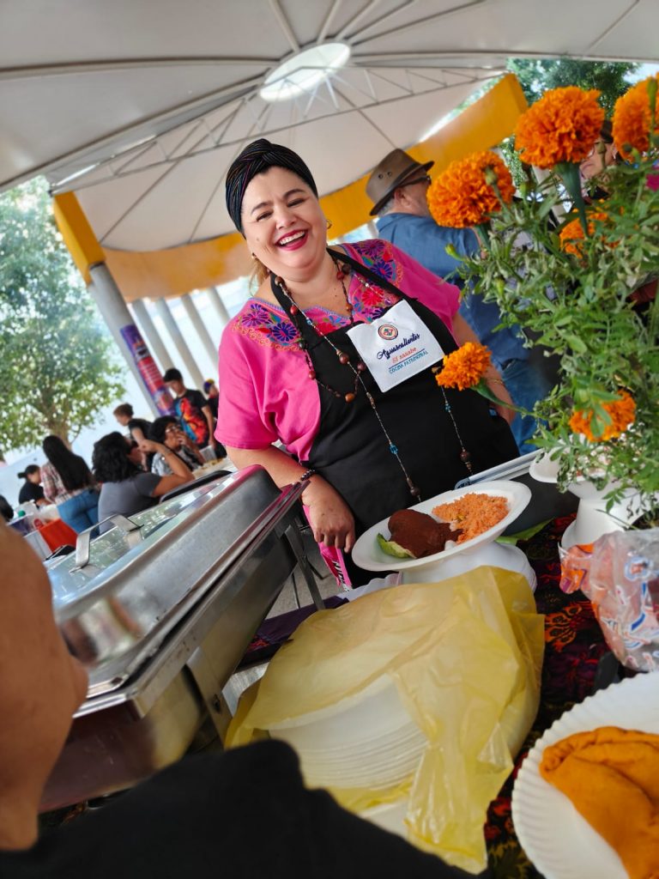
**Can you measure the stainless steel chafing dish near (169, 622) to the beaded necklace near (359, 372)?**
Roughly 85 cm.

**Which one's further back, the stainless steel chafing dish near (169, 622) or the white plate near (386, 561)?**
The white plate.

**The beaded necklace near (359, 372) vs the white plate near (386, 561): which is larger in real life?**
The beaded necklace.

